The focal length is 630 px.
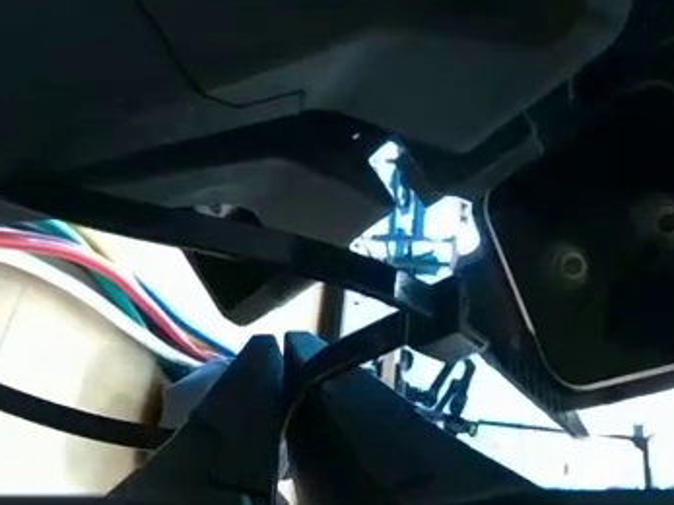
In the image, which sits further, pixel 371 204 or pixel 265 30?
pixel 371 204

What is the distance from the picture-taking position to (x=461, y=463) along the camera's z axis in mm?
65

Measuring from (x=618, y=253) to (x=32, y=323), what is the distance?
153mm

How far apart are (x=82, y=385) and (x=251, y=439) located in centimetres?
16.4

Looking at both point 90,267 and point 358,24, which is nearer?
point 358,24

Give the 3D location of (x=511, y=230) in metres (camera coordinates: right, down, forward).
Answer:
(0.032, -0.004, 0.124)

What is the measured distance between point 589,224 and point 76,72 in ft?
0.285

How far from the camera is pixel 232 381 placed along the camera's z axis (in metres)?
0.080

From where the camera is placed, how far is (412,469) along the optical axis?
0.206ft

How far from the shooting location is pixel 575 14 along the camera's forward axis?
0.072 m

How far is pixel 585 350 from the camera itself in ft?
0.379

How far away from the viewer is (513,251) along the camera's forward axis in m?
0.124

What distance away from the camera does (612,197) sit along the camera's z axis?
109 millimetres

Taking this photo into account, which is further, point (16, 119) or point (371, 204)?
point (371, 204)

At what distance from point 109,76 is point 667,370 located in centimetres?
9.4

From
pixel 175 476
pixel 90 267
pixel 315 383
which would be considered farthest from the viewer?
pixel 90 267

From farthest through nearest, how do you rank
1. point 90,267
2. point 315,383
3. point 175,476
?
1. point 90,267
2. point 315,383
3. point 175,476

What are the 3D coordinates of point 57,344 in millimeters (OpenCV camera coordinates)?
(-90, 30, 191)

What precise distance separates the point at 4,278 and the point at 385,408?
0.436 ft

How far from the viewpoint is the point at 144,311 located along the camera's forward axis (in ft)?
0.757

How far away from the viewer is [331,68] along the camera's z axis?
2.54 inches

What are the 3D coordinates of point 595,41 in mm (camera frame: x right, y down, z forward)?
(28, -23, 74)
